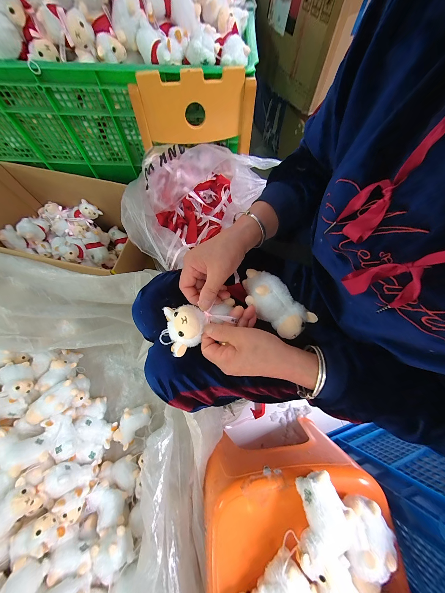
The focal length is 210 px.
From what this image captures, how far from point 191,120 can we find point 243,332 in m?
0.609

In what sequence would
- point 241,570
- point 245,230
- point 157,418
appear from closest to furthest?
point 245,230
point 241,570
point 157,418

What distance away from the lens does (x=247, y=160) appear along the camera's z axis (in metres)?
0.520

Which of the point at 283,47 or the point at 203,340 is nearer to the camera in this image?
the point at 203,340

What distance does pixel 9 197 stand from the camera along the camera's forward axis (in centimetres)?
72.4

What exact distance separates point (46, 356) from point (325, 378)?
2.555 feet

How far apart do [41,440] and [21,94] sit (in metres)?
0.859

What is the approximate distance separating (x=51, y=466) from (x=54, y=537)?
13.6 centimetres

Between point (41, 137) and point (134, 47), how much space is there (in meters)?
0.363

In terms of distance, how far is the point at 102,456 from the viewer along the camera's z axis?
0.642m

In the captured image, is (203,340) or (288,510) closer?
(203,340)

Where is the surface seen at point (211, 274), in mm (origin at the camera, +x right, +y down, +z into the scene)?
(-15, -30, 290)

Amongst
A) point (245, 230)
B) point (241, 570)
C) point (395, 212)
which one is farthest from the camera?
point (241, 570)

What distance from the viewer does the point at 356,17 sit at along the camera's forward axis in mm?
538

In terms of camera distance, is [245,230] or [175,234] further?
[175,234]

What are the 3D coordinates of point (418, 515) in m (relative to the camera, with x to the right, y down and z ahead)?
(0.335, 0.374, 0.359)

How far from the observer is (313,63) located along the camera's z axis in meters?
0.623

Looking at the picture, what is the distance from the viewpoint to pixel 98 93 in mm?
516

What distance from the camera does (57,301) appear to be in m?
0.678

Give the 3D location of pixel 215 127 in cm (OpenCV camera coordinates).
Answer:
(-1.7, -43.7, 54.3)

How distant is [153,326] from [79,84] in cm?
60.9

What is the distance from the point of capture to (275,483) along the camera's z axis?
0.378 meters

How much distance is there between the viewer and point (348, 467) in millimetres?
398
